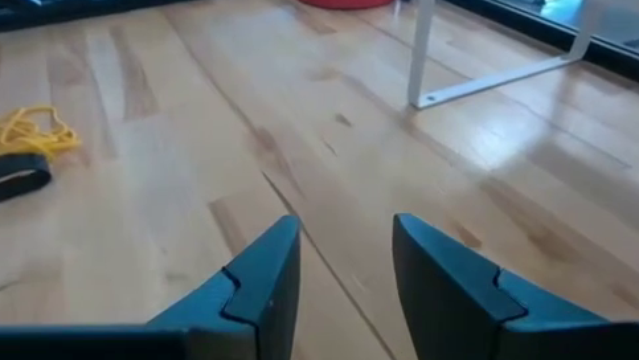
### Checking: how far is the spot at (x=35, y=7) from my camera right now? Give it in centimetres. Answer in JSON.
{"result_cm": 50.8}

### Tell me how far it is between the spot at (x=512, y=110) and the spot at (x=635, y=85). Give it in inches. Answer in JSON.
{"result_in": 5.5}

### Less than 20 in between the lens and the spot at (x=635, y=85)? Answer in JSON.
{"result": true}

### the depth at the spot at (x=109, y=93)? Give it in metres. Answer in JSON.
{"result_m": 0.391}

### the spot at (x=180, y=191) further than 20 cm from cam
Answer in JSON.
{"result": true}

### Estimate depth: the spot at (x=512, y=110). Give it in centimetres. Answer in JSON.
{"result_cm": 36.8}

